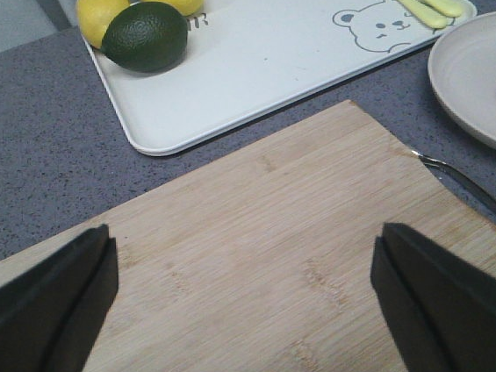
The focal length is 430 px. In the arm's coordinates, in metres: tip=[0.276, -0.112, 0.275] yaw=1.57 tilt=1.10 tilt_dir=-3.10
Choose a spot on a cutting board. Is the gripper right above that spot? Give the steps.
Cutting board: pixel (278, 251)
Where the gripper would land: below the picture
Offset right in the picture ≈ 0.016 m
Offset up in the picture ≈ 0.088 m
Picture right, in the arm's axes = (cos(yaw), sin(yaw)) = (cos(1.57), sin(1.57)) = (0.001, 1.000)
Picture up, in the arm's axes = (-sin(yaw), cos(yaw)) = (-1.000, 0.001)
Move = offset right · picture right + offset up · picture up = 0.016 · (0.001, 1.000) + 0.088 · (-1.000, 0.001) = (-0.088, 0.016) m
Goal = tip + move = (0.276, -0.112) + (-0.088, 0.016) = (0.188, -0.096) m
Length of the move = √((-0.088)² + 0.016²) = 0.089 m
Lined up (within 0.02 m)? 0.089 ≥ 0.02, so no
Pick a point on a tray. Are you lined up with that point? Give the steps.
Tray: pixel (269, 39)
Where the gripper would land: below the picture
Offset right in the picture ≈ 0.019 m
Offset up in the picture ≈ 0.349 m
Picture right, in the arm's axes = (cos(yaw), sin(yaw)) = (cos(1.57), sin(1.57)) = (0.001, 1.000)
Picture up, in the arm's axes = (-sin(yaw), cos(yaw)) = (-1.000, 0.001)
Move = offset right · picture right + offset up · picture up = 0.019 · (0.001, 1.000) + 0.349 · (-1.000, 0.001) = (-0.349, 0.019) m
Goal = tip + move = (0.276, -0.112) + (-0.349, 0.019) = (-0.073, -0.093) m
Length of the move = √((-0.349)² + 0.019²) = 0.350 m
Lined up (within 0.02 m)? 0.350 ≥ 0.02, so no
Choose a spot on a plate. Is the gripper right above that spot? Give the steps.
Plate: pixel (480, 75)
Where the gripper would land: below the picture
Offset right in the picture ≈ 0.204 m
Offset up in the picture ≈ 0.261 m
Picture right, in the arm's axes = (cos(yaw), sin(yaw)) = (cos(1.57), sin(1.57)) = (0.001, 1.000)
Picture up, in the arm's axes = (-sin(yaw), cos(yaw)) = (-1.000, 0.001)
Move = offset right · picture right + offset up · picture up = 0.204 · (0.001, 1.000) + 0.261 · (-1.000, 0.001) = (-0.261, 0.204) m
Goal = tip + move = (0.276, -0.112) + (-0.261, 0.204) = (0.015, 0.092) m
Length of the move = √((-0.261)² + 0.204²) = 0.331 m
Lined up (within 0.02 m)? 0.331 ≥ 0.02, so no
